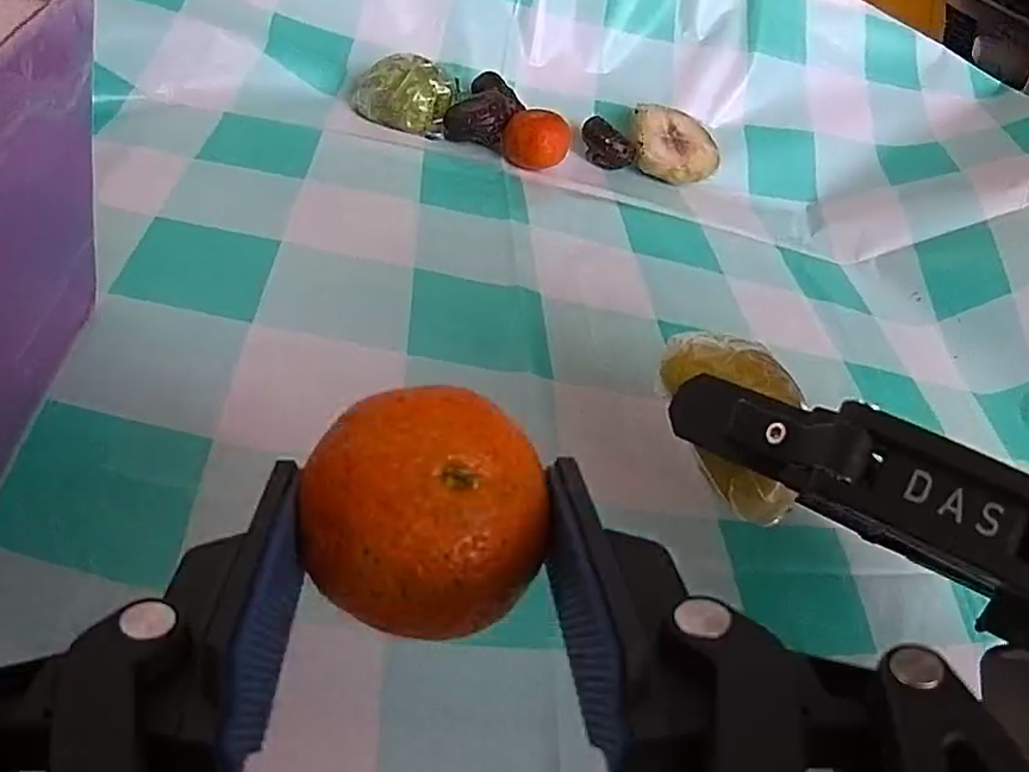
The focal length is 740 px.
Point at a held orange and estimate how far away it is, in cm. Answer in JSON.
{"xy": [424, 514], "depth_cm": 10.1}
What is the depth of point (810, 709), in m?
0.06
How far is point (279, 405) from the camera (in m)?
0.23
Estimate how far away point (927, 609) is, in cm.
21.7
